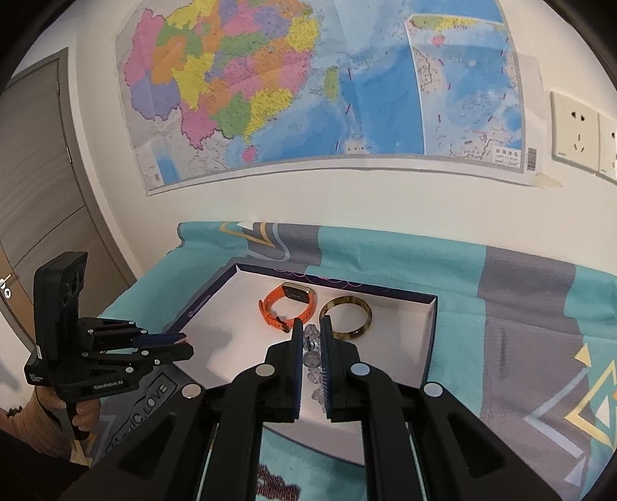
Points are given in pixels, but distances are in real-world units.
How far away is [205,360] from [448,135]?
1.321 feet

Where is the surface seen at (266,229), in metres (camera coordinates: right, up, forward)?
(-0.079, 0.068, 0.426)

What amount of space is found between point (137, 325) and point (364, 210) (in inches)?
17.03

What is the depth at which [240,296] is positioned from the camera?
34.3 cm

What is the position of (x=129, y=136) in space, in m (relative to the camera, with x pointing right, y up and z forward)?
(-0.575, 0.417, 0.502)

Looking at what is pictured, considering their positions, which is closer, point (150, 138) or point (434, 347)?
point (434, 347)

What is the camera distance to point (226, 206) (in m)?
0.471

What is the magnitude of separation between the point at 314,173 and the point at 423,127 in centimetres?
17.2

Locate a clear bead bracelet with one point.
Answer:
[312,358]

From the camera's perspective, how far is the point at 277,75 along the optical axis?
255 millimetres

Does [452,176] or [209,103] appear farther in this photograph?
[209,103]

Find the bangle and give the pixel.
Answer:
(347, 318)

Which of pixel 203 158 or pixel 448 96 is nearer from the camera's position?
pixel 448 96

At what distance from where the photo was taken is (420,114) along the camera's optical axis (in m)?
0.214

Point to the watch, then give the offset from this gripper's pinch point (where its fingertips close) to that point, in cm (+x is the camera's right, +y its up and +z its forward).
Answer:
(287, 305), offset (-3.0, -1.5, 18.2)

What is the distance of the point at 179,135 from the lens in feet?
1.345

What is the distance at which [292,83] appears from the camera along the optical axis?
0.255 meters

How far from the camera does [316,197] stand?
0.359 m

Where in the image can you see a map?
(309,96)

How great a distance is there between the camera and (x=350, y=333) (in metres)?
0.247

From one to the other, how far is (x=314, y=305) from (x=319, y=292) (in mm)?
24
